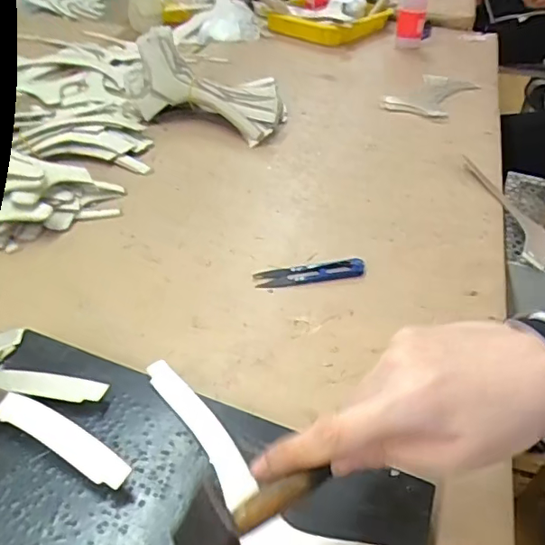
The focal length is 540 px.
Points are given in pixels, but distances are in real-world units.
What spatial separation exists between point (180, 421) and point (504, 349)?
197 millimetres

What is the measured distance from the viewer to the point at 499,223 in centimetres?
58.9

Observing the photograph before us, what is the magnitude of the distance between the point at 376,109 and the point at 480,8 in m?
1.253

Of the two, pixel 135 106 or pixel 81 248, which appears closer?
pixel 81 248

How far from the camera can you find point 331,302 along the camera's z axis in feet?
1.536

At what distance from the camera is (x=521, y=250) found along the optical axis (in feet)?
1.915

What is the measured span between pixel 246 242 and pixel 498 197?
1.039 feet

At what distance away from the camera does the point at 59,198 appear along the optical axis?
21.17 inches

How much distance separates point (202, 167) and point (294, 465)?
1.514 feet

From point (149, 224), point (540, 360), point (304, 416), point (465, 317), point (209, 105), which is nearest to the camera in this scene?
point (540, 360)

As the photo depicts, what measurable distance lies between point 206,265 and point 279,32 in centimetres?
76.2

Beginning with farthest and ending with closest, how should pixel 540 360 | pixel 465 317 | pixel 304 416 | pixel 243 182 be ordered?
pixel 243 182, pixel 465 317, pixel 304 416, pixel 540 360

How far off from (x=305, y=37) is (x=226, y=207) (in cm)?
64.3

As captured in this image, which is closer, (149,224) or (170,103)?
(149,224)

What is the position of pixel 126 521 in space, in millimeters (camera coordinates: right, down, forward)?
(-79, 135, 293)

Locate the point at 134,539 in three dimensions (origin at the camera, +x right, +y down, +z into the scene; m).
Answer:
(-0.073, 0.141, 0.286)

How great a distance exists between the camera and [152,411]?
0.346m

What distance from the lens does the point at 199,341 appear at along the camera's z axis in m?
0.429

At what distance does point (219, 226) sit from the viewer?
0.546m

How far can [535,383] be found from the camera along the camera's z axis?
0.837ft

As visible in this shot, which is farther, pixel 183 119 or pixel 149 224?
pixel 183 119

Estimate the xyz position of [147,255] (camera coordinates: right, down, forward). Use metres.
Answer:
(-0.118, -0.016, 0.510)

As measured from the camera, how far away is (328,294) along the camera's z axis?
0.475 m
